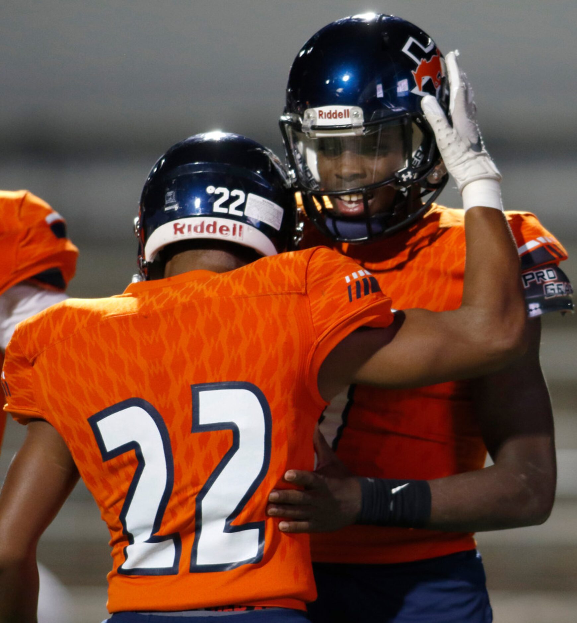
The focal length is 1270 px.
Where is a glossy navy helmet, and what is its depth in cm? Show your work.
Pixel: (364, 125)
Endpoints: (359, 241), (370, 15)
Apparent size = sqrt((370 - 359)^2 + (241 - 15)^2) = 226 px
Real size: about 32.8 cm
Distance from the camera = focal length * real size / apparent size = 1270 * 32.8 / 226 = 184.3 cm
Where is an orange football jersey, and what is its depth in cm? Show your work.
Pixel: (431, 409)
Endpoints: (364, 561), (508, 212)
Apparent size = sqrt((508 - 364)^2 + (561 - 212)^2) = 378 px
Real size: about 53.6 cm
Distance from the camera = focal length * real size / apparent size = 1270 * 53.6 / 378 = 180.1 cm
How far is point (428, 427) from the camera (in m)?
1.800
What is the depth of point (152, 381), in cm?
154.7
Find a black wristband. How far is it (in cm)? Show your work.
Pixel: (394, 503)
Endpoints: (361, 501), (430, 505)
Apparent size = sqrt((430 - 361)^2 + (505 - 501)^2) = 69 px
Real size: about 9.2 cm
Distance from the camera = focal length * real size / apparent size = 1270 * 9.2 / 69 = 169.3 cm
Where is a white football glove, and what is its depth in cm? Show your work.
Pixel: (463, 141)
Endpoints: (445, 56), (483, 205)
Apparent size = sqrt((483 - 445)^2 + (205 - 56)^2) = 154 px
Real size: about 21.0 cm
Distance from the camera = focal length * real size / apparent size = 1270 * 21.0 / 154 = 173.2 cm
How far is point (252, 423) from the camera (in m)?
1.539
